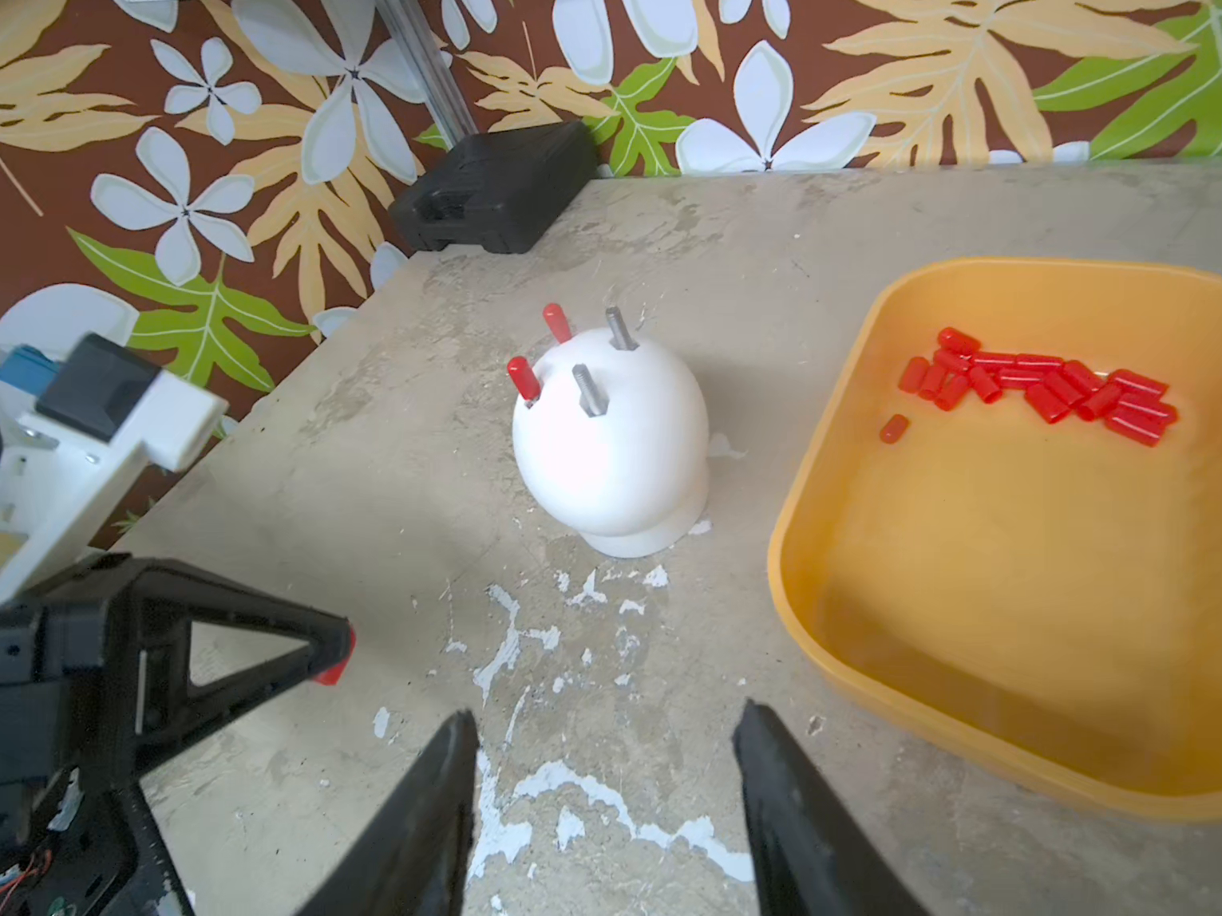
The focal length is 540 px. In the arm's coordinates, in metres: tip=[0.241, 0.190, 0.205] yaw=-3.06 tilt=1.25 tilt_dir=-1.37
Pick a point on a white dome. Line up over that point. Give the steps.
White dome: at (610, 447)
Spot straight below the gripper: (762, 889)
Offset right in the image ≈ -0.032 m
Offset up in the image ≈ 0.156 m
Image right, in the arm's axes = (cos(yaw), sin(yaw)) = (cos(-3.06), sin(-3.06)) = (-0.997, -0.082)
Image up, in the arm's axes = (-sin(yaw), cos(yaw)) = (0.082, -0.997)
Move = offset right * image right + offset up * image up = -0.032 * (-0.997, -0.082) + 0.156 * (0.082, -0.997) = (0.045, -0.153) m
New position = tip + move = (0.241, 0.190) + (0.045, -0.153) = (0.286, 0.037) m
Length of the move = sqrt(0.045^2 + (-0.153)^2) = 0.159 m
Lined up already (within 0.02 m)? 0.159 >= 0.02, so no
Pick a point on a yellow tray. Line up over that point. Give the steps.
Yellow tray: at (796, 540)
Spot straight below the gripper: (762, 889)
Offset right in the image ≈ 0.046 m
Offset up in the image ≈ 0.116 m
Image right, in the arm's axes = (cos(yaw), sin(yaw)) = (cos(-3.06), sin(-3.06)) = (-0.997, -0.082)
Image up, in the arm's axes = (-sin(yaw), cos(yaw)) = (0.082, -0.997)
Move = offset right * image right + offset up * image up = 0.046 * (-0.997, -0.082) + 0.116 * (0.082, -0.997) = (-0.036, -0.119) m
New position = tip + move = (0.241, 0.190) + (-0.036, -0.119) = (0.205, 0.071) m
Length of the move = sqrt((-0.036)^2 + (-0.119)^2) = 0.124 m
Lined up already (within 0.02 m)? 0.124 >= 0.02, so no
